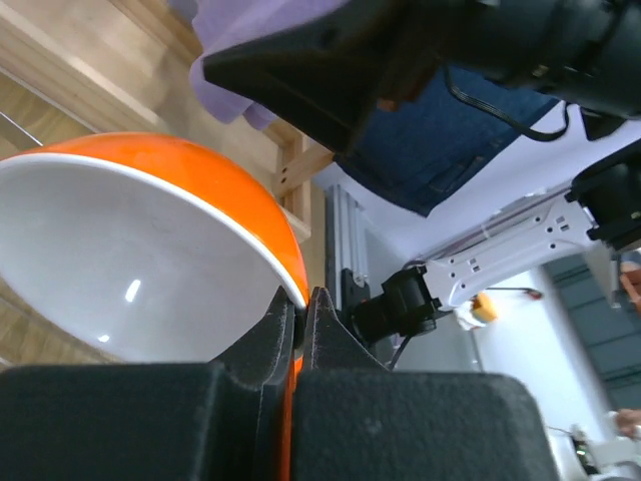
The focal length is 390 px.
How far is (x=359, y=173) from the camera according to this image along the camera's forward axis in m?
0.505

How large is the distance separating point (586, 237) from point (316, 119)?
1.190 ft

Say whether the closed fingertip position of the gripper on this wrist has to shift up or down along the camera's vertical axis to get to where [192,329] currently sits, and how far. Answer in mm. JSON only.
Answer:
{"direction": "down", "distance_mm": 19}

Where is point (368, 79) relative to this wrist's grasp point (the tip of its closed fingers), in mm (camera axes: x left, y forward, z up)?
(-24, 7, 85)

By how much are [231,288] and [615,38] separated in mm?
183

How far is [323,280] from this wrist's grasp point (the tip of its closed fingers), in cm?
45.0

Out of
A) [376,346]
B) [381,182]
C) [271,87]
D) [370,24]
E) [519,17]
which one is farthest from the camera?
[376,346]

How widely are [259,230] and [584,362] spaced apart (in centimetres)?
243.1

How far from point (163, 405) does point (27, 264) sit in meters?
0.149

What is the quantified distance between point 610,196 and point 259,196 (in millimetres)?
416

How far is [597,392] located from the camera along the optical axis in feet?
6.377

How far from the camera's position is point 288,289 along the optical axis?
4.65 inches

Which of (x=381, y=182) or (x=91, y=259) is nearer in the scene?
(x=91, y=259)

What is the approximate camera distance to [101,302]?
6.62 inches

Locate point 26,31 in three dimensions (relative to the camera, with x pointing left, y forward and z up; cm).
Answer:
(24.4, 32.0, 17.6)

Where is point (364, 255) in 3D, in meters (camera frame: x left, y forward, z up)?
(-0.077, 0.745, -0.018)

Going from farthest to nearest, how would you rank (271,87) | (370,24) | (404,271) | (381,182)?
(404,271)
(381,182)
(271,87)
(370,24)

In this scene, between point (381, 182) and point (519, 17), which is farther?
point (381, 182)

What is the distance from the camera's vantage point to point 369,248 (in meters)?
0.784

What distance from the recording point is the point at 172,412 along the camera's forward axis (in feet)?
0.105

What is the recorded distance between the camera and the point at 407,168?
0.461 m

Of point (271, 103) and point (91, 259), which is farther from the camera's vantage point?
point (271, 103)

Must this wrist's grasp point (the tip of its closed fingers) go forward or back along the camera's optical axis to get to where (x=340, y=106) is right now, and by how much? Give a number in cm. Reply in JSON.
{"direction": "forward", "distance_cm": 2.3}

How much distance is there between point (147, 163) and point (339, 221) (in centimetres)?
62.7

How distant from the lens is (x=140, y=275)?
0.571 feet

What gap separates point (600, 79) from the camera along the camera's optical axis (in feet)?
0.526

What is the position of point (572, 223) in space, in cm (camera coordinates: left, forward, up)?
(-26.9, 42.0, 2.3)
